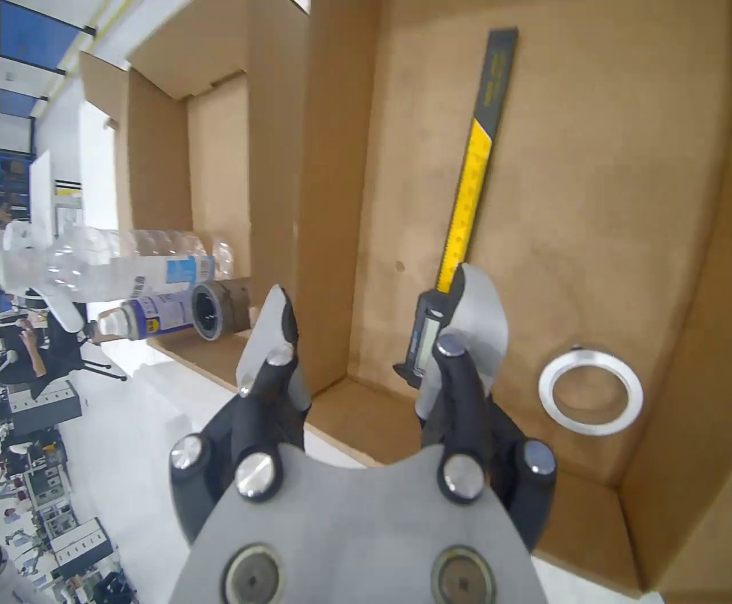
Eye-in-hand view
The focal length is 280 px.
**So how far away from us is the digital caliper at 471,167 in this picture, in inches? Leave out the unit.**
6.5

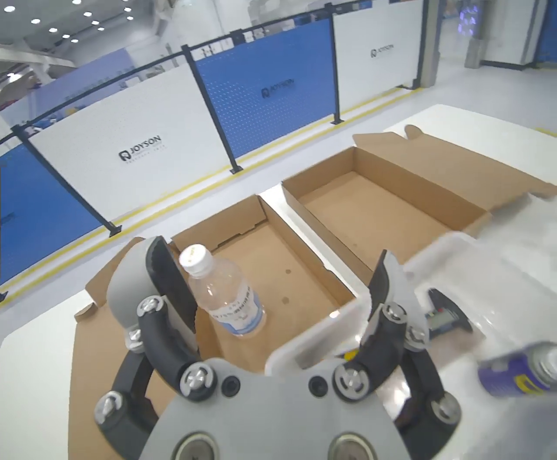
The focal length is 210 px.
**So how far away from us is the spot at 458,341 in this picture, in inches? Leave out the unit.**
10.2

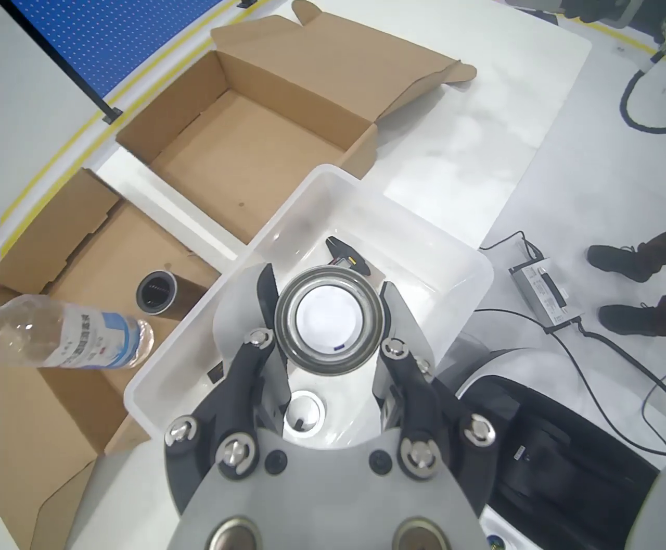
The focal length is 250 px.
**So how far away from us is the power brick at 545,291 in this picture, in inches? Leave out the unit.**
34.9

